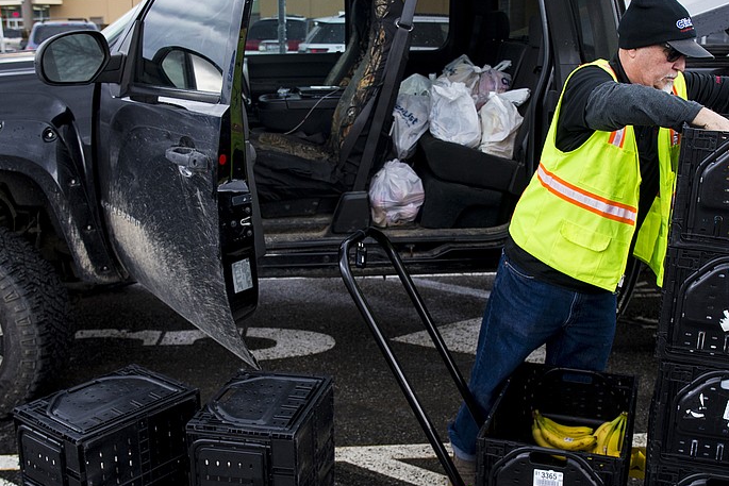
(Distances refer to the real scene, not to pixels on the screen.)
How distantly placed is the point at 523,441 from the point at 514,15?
9.16 feet

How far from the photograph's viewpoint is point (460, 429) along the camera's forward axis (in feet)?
9.85

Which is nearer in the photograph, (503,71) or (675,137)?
(675,137)

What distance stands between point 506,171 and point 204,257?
181cm

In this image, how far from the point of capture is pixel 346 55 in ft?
16.9

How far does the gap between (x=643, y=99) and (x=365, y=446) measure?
1981 mm

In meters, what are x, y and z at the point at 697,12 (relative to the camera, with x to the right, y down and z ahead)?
(1.41, -0.98, 3.58)

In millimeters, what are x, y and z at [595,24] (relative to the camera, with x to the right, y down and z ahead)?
(1043, -983, 3830)

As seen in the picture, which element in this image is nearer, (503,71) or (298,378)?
(298,378)

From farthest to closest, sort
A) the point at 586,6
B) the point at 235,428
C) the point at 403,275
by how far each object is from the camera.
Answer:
1. the point at 586,6
2. the point at 403,275
3. the point at 235,428

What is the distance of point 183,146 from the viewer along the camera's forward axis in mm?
3047

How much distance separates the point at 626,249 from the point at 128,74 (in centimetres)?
222

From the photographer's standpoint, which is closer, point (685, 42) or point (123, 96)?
point (685, 42)

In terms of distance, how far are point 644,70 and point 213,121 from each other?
139cm

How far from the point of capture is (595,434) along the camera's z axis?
2741 mm

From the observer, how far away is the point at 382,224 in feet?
14.0

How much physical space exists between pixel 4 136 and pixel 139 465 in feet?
5.78

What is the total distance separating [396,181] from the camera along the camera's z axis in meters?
4.23

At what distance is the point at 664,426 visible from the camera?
2.31 m

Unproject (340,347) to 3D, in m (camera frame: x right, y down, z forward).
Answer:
(-0.13, 0.57, 4.70)

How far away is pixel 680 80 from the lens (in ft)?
8.63

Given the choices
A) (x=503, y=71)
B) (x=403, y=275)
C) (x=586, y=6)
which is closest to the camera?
(x=403, y=275)

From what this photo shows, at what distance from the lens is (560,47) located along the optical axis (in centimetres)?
389
